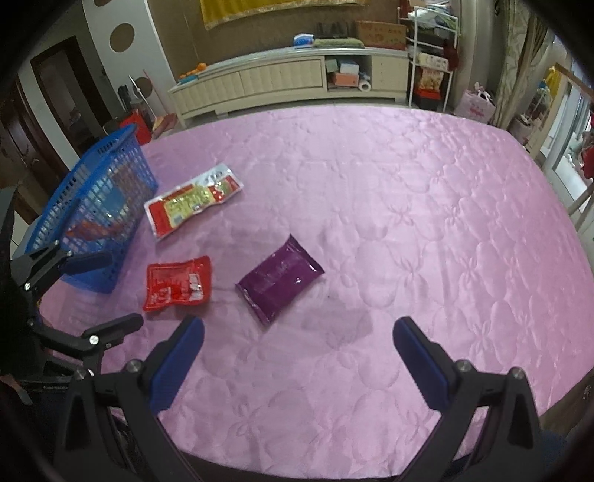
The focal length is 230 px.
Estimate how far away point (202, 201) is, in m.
0.27
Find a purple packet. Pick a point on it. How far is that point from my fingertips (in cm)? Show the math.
Where the fingertips would meet: at (301, 314), depth: about 12.9 cm
Purple packet: at (279, 283), depth: about 20.5 cm
Forward = object depth - fingertip depth = 20.5 - 12.9 = 7.6 cm
Right of the fingertips: about -1.9 cm
Down from the fingertips: about -0.8 cm
Total distance = sqrt(forward^2 + right^2 + down^2) = sqrt(7.6^2 + (-1.9)^2 + (-0.8)^2) = 7.9 cm
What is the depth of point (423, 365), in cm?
7.3
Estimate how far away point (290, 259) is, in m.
0.22
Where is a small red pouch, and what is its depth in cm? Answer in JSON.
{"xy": [177, 283], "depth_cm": 21.3}
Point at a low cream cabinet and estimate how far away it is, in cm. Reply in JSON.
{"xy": [290, 82], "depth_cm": 110.0}
